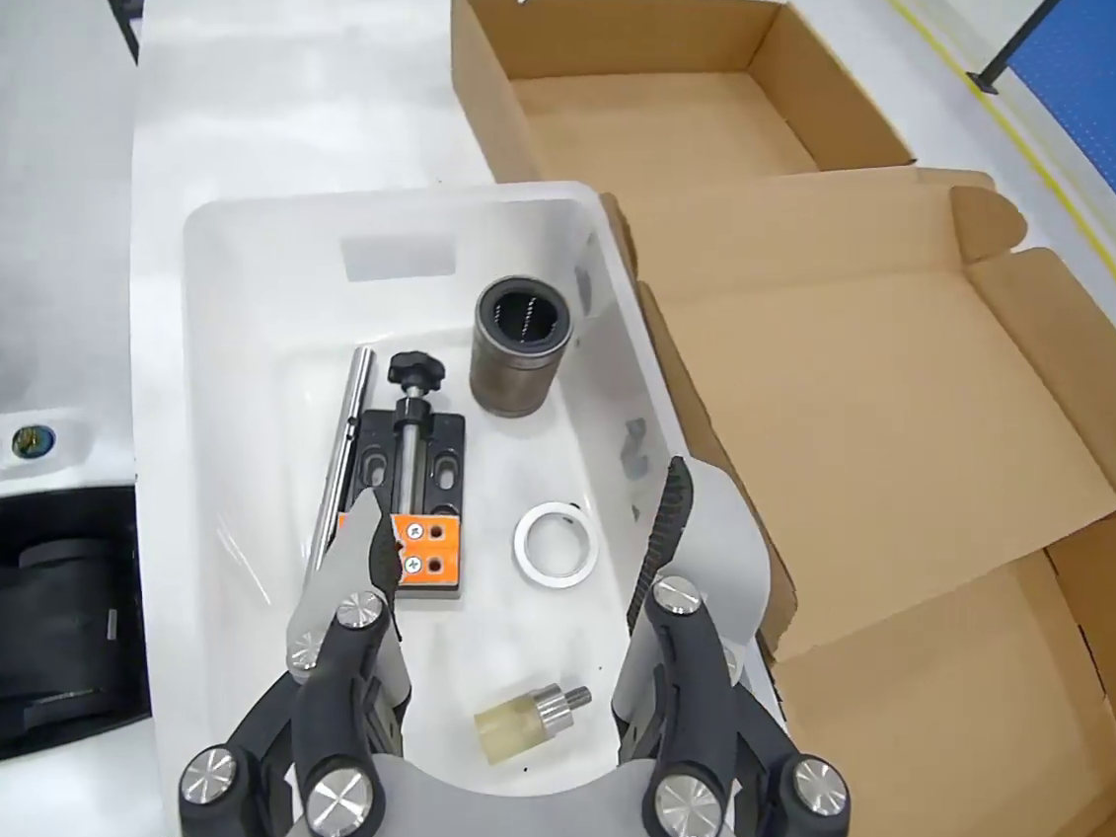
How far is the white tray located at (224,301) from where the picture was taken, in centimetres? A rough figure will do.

About 23 centimetres

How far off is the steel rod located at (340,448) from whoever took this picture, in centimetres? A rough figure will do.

About 28 centimetres

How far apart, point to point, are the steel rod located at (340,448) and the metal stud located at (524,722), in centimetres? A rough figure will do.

About 18 centimetres

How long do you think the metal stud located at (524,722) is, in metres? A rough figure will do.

About 0.06 metres

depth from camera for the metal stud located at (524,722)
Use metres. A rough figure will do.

About 0.24 metres

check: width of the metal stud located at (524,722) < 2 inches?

Yes

